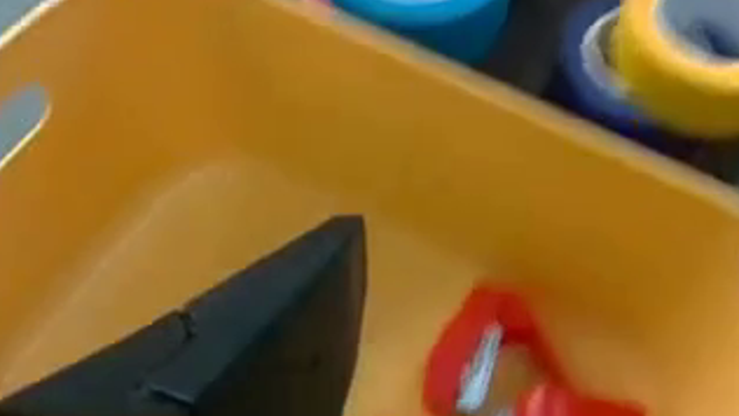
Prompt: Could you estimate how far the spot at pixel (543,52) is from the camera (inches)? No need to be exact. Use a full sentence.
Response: The distance from the camera to the spot at pixel (543,52) comes out to 11 inches.

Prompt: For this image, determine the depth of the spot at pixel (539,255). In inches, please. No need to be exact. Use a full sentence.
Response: In this image, the depth of the spot at pixel (539,255) is roughly 9 inches.

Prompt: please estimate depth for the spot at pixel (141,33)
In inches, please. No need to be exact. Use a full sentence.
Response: The spot at pixel (141,33) lies at roughly 9 inches from the camera.

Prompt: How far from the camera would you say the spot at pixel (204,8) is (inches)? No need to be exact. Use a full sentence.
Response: The spot at pixel (204,8) appears at a camera distance of 9 inches.

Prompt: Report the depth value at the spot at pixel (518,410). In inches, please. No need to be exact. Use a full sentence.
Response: The spot at pixel (518,410) is at a depth of 8 inches.

